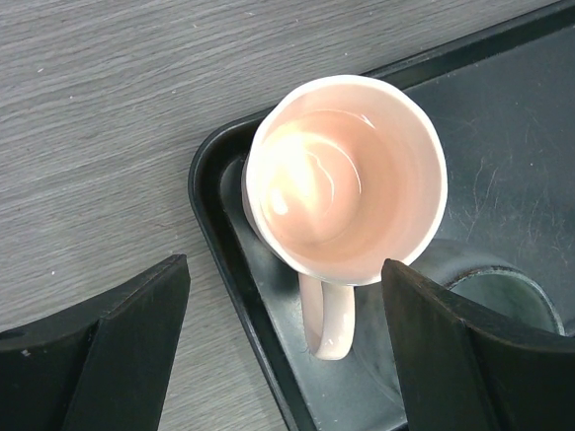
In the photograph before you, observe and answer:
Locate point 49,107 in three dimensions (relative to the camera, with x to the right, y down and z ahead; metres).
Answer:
(-0.137, -0.063, 0.223)

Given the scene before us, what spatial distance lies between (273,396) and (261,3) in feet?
0.819

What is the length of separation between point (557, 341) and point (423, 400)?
0.044 metres

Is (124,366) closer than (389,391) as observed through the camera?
Yes

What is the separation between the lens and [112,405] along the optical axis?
0.280ft

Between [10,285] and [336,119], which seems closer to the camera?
[336,119]

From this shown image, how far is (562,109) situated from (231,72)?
0.778 ft

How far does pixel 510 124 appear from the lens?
0.888 feet

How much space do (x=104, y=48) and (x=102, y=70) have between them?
0.013 meters

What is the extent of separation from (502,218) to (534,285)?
0.105 m

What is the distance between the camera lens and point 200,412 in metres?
0.238

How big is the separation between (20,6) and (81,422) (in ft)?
0.800

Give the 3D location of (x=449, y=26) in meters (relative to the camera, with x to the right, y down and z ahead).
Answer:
(0.110, -0.130, 0.264)

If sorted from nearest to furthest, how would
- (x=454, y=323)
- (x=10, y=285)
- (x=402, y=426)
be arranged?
(x=454, y=323) → (x=10, y=285) → (x=402, y=426)

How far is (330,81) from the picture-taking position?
15.9 centimetres

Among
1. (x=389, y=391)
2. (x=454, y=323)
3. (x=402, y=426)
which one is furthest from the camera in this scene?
(x=402, y=426)

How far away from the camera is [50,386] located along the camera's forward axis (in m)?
0.063

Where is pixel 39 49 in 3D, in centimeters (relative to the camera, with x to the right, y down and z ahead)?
(-14.3, -9.5, 22.2)

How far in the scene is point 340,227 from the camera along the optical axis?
0.238 metres

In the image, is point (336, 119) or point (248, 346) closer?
point (336, 119)

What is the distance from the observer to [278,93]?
0.802 ft

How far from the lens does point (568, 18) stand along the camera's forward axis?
26.7cm

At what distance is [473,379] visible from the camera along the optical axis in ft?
0.246
